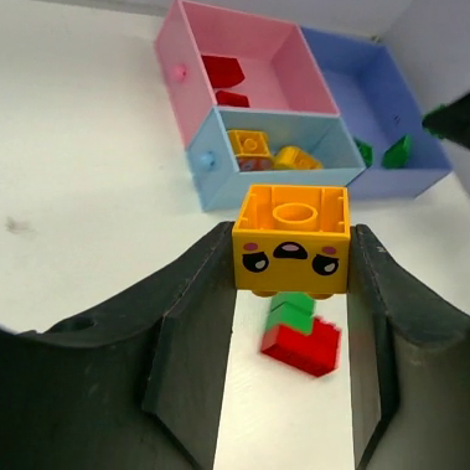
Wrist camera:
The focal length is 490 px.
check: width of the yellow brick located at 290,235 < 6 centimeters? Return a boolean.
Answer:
true
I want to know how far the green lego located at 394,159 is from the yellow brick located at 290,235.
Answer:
Roughly 54.4 centimeters.
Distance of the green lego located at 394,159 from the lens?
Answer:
I'd estimate 65.7 centimeters.
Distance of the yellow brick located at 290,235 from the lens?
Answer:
It's about 13.0 centimeters away.
